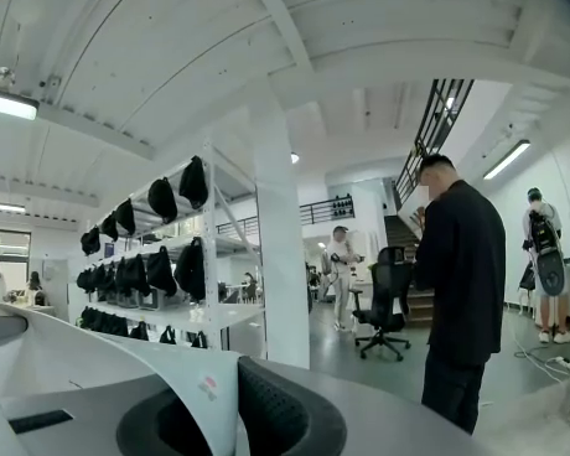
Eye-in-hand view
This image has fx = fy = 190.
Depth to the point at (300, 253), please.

That's 119.2 cm.

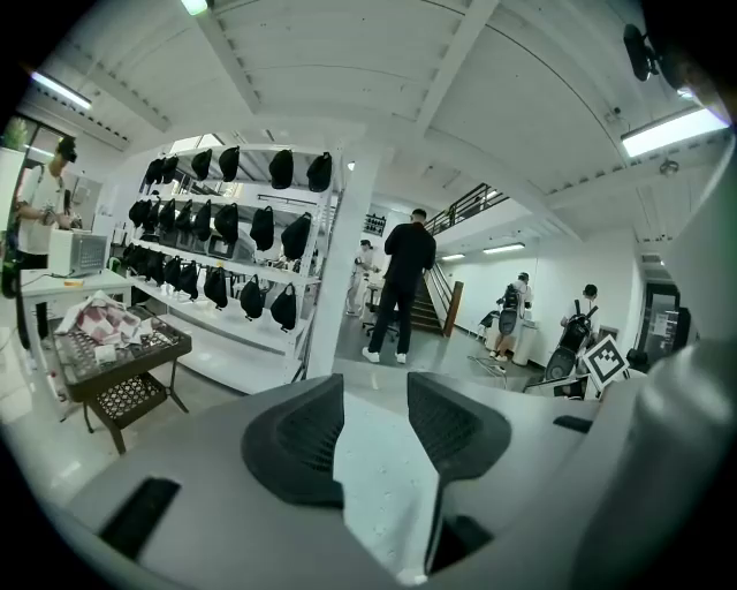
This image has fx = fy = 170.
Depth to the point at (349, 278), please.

That's 145.9 cm.

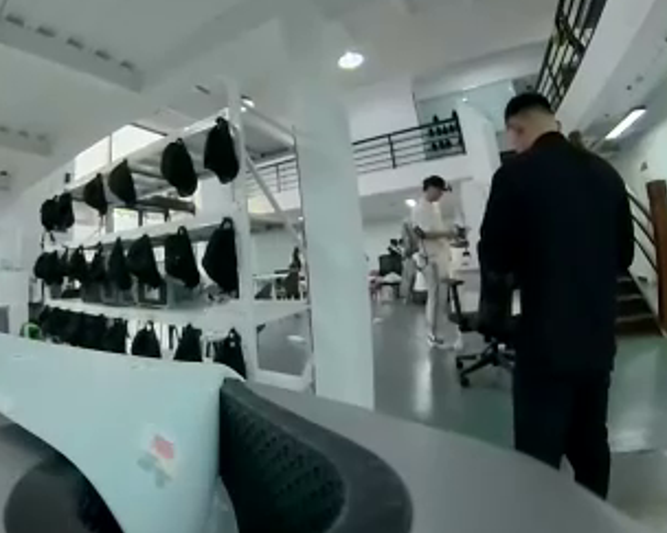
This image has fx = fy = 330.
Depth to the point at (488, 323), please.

That's 228.3 cm.

